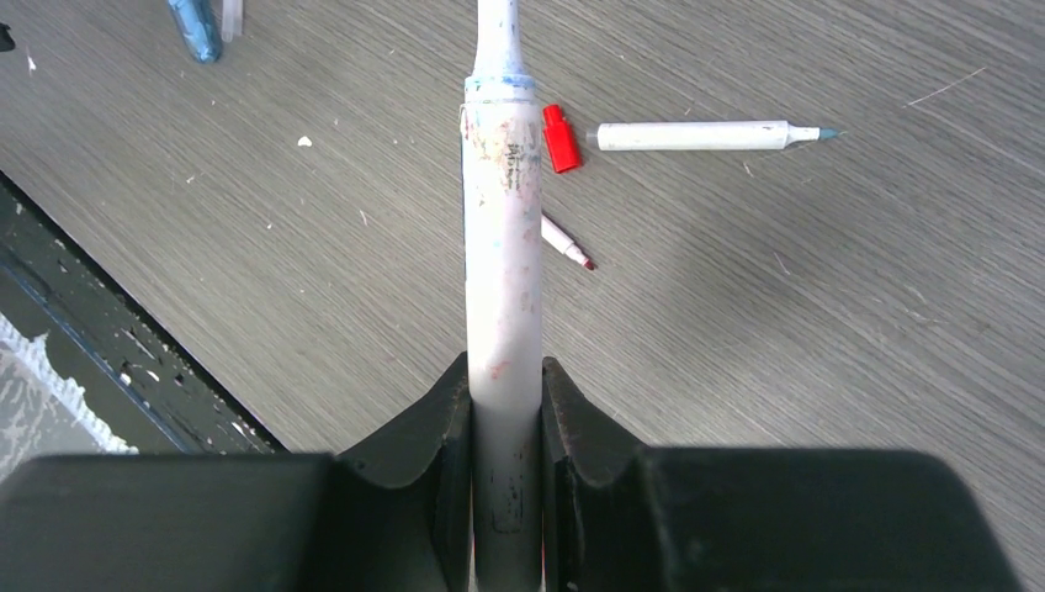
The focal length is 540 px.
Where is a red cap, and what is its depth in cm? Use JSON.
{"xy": [561, 138], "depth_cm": 27.0}
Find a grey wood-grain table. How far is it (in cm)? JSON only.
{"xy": [800, 320], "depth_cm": 25.2}
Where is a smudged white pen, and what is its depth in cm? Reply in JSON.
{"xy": [504, 247], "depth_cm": 9.6}
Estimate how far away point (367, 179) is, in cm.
32.6
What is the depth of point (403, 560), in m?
0.063
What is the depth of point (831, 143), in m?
0.238
